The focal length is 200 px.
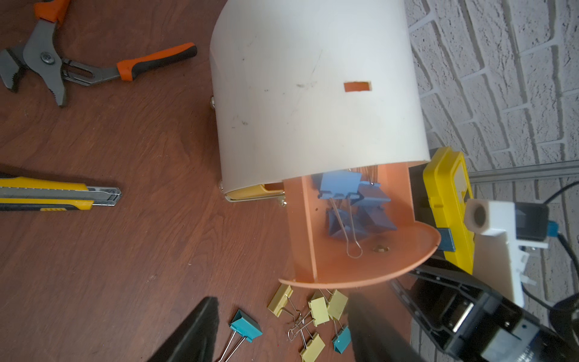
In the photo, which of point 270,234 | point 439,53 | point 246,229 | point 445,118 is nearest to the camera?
point 246,229

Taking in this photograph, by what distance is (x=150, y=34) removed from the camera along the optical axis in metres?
0.290

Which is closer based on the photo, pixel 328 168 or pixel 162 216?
pixel 328 168

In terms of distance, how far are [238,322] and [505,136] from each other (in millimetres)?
811

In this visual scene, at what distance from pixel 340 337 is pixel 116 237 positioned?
1.548 feet

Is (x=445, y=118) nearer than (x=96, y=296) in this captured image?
No

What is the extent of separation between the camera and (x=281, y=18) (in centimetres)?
16.6

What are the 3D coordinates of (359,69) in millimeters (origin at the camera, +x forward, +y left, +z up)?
(163, -60, 87)

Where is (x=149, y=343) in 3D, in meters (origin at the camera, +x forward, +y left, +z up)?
(0.261, 0.175, -0.190)

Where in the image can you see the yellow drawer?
[247, 191]

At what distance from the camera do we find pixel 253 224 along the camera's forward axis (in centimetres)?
36.2

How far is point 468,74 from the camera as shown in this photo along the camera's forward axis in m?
0.471

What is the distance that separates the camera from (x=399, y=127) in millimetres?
172

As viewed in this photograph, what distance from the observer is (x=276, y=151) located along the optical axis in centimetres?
16.8

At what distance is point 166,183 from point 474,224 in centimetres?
37.5

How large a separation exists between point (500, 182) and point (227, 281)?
2.993 feet

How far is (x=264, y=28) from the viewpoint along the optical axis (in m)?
0.171

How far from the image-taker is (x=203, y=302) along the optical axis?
8.6 centimetres
